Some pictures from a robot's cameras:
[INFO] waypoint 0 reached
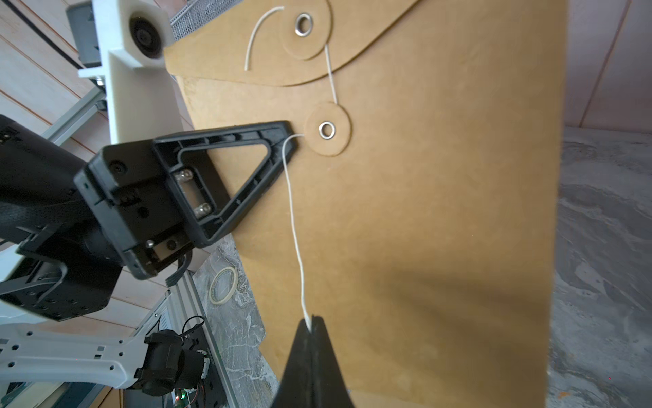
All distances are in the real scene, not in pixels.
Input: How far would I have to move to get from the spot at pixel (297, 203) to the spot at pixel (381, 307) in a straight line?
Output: Approx. 7.2 centimetres
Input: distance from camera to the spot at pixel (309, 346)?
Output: Approx. 7.6 centimetres
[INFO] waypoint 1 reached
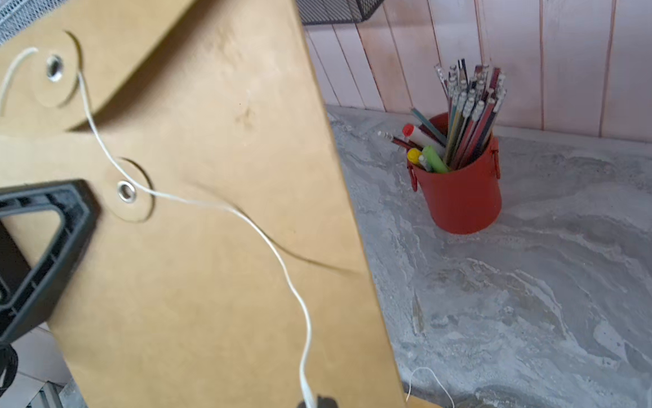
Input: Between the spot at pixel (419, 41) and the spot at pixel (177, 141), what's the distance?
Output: Approx. 55.8 centimetres
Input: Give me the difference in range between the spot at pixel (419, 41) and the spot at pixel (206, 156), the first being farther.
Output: Approx. 47.7 centimetres
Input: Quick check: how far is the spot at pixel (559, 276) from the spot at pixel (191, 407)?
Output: Approx. 40.2 centimetres
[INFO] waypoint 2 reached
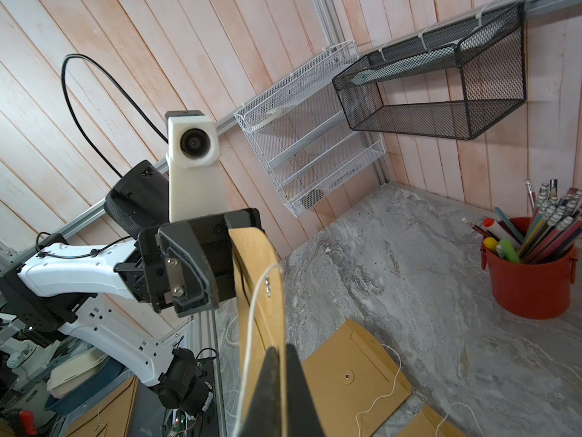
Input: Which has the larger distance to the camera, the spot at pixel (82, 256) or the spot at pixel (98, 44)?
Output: The spot at pixel (98, 44)
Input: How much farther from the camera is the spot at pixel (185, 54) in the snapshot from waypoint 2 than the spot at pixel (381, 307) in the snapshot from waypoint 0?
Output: 49.5 centimetres
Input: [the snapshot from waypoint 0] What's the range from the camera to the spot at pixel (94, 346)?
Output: Approx. 33.9 centimetres
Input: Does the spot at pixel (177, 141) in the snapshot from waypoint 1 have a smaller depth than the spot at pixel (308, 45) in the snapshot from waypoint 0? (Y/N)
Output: N
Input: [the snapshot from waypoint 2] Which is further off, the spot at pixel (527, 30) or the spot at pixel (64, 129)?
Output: The spot at pixel (64, 129)
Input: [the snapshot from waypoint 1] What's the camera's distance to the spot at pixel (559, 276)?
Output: Approx. 41.7 centimetres
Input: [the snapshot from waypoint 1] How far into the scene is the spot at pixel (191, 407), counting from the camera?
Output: Approx. 16.5 centimetres
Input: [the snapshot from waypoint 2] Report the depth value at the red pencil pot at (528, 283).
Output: Approx. 37.5 centimetres
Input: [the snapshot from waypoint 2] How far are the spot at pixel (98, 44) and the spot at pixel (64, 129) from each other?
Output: Approx. 20.4 centimetres
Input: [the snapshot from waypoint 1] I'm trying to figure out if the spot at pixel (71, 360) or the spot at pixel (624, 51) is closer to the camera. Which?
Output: The spot at pixel (71, 360)
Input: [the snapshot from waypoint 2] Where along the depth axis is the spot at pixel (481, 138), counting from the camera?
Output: Approx. 55.1 centimetres
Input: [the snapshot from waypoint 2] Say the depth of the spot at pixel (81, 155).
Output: Approx. 61.6 centimetres
